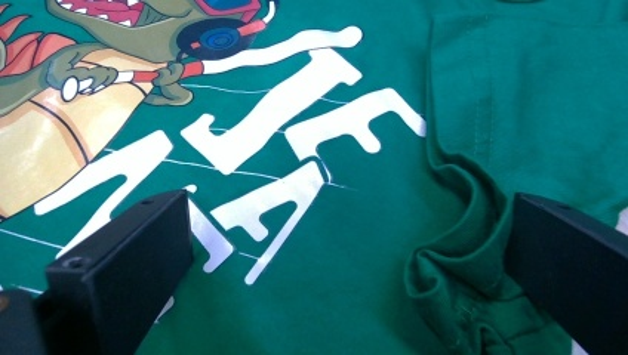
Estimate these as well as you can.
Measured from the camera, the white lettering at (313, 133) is one hundred fourteen millimetres away.
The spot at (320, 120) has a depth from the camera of one hundred sixteen millimetres.
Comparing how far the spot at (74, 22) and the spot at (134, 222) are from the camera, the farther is the spot at (74, 22).
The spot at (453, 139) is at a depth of ninety-four millimetres.
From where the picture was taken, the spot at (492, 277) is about seventy-seven millimetres away.
